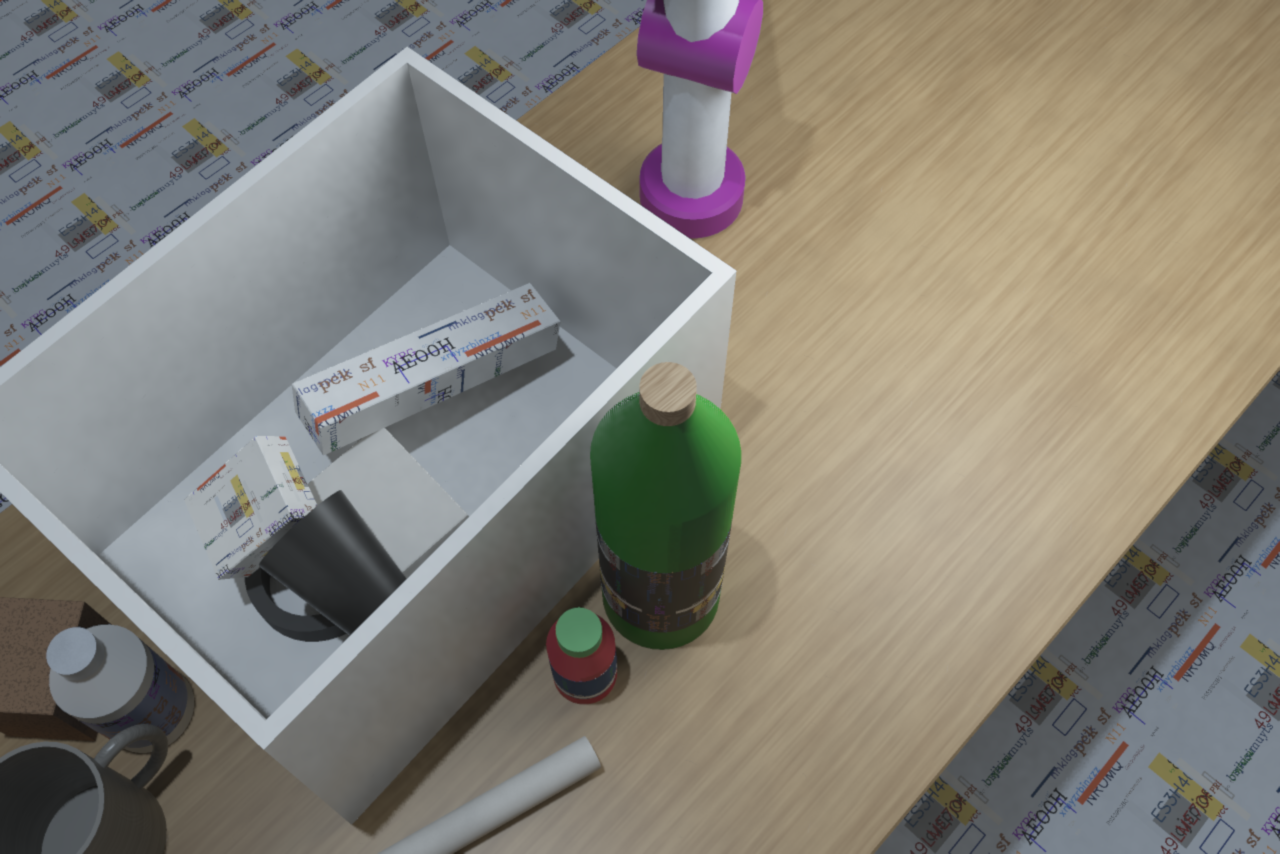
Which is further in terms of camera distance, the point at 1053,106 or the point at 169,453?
the point at 1053,106

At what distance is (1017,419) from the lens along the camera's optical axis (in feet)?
3.238

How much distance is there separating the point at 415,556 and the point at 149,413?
0.219m

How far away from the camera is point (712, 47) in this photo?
88.5 cm

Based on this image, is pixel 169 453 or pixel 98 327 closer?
pixel 98 327

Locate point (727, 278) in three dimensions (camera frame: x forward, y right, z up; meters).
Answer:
(0.786, 0.056, 0.095)

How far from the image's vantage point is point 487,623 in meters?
0.815

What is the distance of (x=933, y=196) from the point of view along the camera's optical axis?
3.581 feet

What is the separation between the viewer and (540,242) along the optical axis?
93.4 centimetres

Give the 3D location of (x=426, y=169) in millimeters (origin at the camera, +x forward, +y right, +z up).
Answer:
(970, -168, 203)

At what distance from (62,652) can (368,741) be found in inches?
7.67

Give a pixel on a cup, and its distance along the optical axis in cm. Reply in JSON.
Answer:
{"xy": [335, 564], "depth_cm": 79.3}

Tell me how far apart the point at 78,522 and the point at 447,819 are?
34.5 centimetres

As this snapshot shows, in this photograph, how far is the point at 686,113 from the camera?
3.139ft

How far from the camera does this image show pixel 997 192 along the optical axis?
1.093 meters

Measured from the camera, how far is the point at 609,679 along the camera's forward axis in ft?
2.811

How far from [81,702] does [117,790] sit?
6.0 centimetres

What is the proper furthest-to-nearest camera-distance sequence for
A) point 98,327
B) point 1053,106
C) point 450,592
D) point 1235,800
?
1. point 1235,800
2. point 1053,106
3. point 98,327
4. point 450,592
